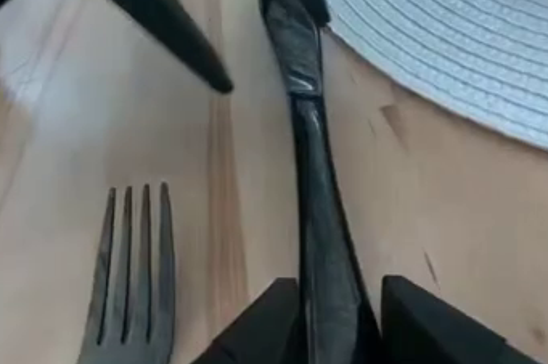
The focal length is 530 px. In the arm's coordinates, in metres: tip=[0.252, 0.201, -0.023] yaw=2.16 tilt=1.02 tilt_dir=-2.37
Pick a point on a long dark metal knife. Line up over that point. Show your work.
Long dark metal knife: at (315, 239)
Where the gripper would land: (341, 300)
Offset right in the picture ≈ -0.003 m
Offset up in the picture ≈ 0.010 m
Picture right, in the arm's axes = (cos(yaw), sin(yaw)) = (cos(2.16), sin(2.16)) = (-0.556, 0.831)
Picture up, in the arm's axes = (-sin(yaw), cos(yaw)) = (-0.831, -0.556)
Move = offset right * picture right + offset up * picture up = -0.003 * (-0.556, 0.831) + 0.010 * (-0.831, -0.556) = (-0.007, -0.008) m
Target = tip + move = (0.252, 0.201) + (-0.007, -0.008) = (0.245, 0.193) m
Length of the move = sqrt((-0.007)^2 + (-0.008)^2) = 0.011 m
Lined up already (within 0.02 m)? 0.011 < 0.02, so yes
